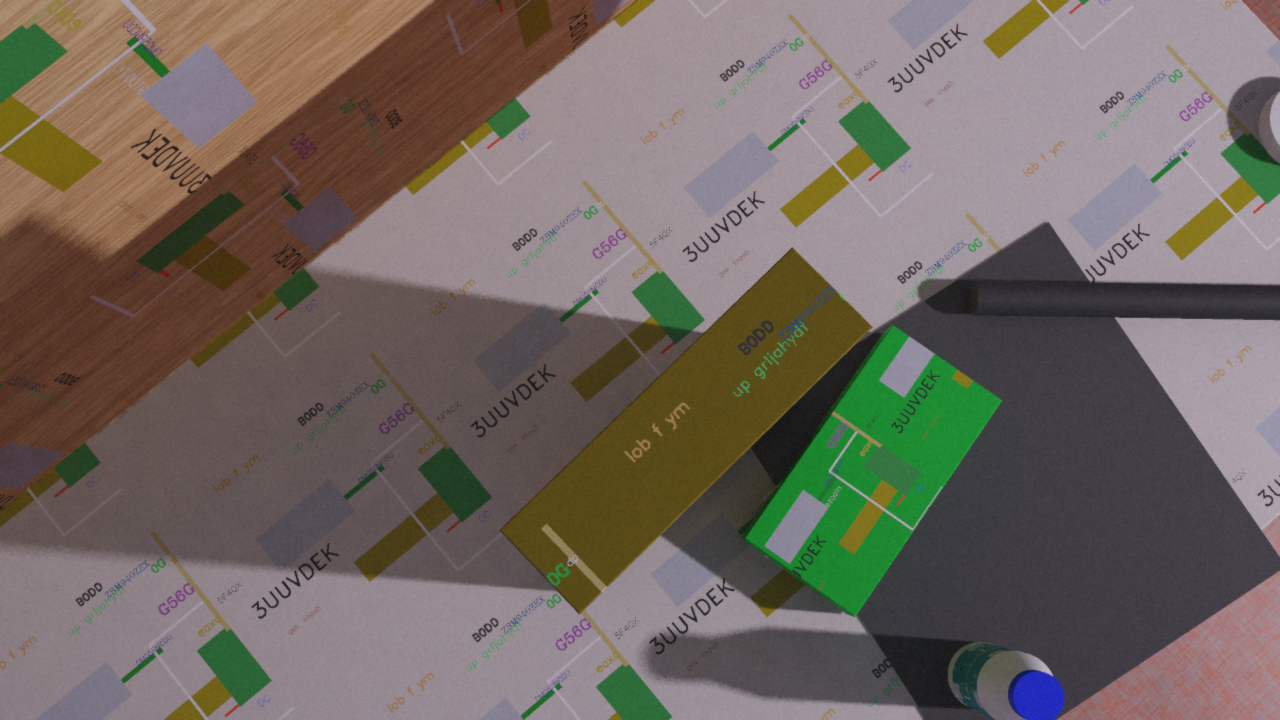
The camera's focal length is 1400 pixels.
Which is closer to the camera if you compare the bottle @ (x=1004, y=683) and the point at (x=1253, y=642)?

the bottle @ (x=1004, y=683)

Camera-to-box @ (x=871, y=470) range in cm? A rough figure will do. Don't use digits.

ninety-five centimetres

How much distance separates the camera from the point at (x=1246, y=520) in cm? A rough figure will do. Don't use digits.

ninety-nine centimetres

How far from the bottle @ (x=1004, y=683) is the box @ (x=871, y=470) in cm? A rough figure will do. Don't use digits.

seventeen centimetres

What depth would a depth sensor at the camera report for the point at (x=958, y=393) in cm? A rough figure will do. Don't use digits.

ninety-six centimetres

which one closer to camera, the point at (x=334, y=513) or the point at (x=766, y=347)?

the point at (x=766, y=347)

